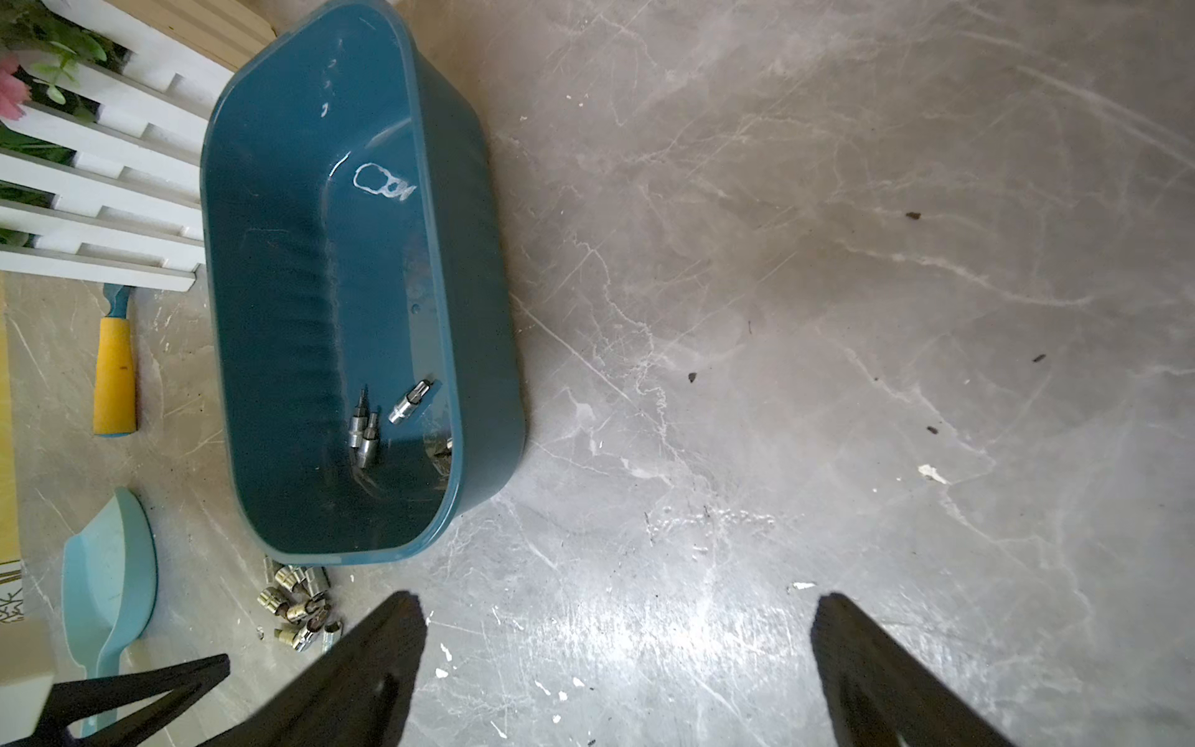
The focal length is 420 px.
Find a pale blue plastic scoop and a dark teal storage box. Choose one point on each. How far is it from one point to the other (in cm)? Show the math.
Pale blue plastic scoop: at (109, 561), depth ≈ 40.7 cm
Dark teal storage box: at (358, 281), depth ≈ 28.3 cm
Gap in the image plane ≈ 38.8 cm
Depth gap = 40.7 - 28.3 = 12.4 cm
Straight-line distance = √(gap in the image plane² + depth gap²) = √(38.8² + 12.4²) = 40.7 cm
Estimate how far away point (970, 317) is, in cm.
16.3
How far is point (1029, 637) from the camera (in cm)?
15.6
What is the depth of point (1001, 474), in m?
0.160
